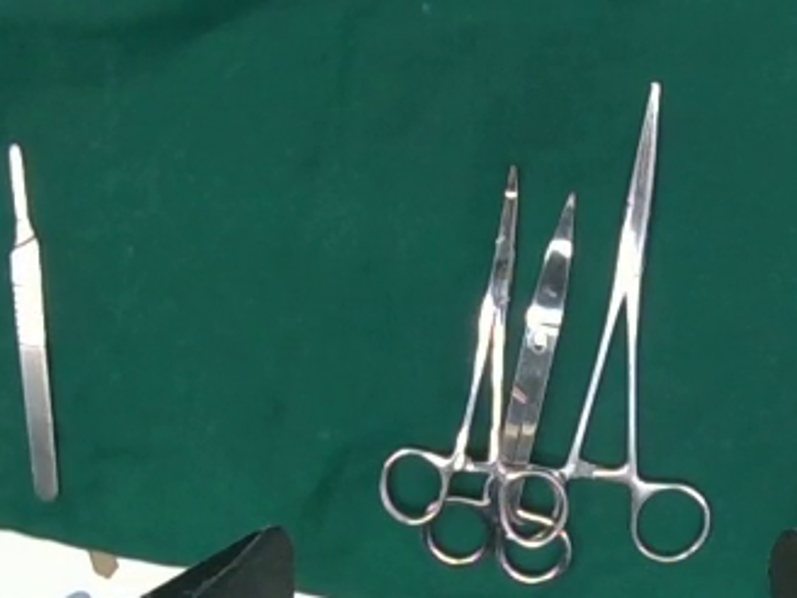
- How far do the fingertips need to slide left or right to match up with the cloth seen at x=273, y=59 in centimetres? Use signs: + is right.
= -7.8
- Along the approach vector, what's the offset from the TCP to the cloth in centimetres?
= 18.6
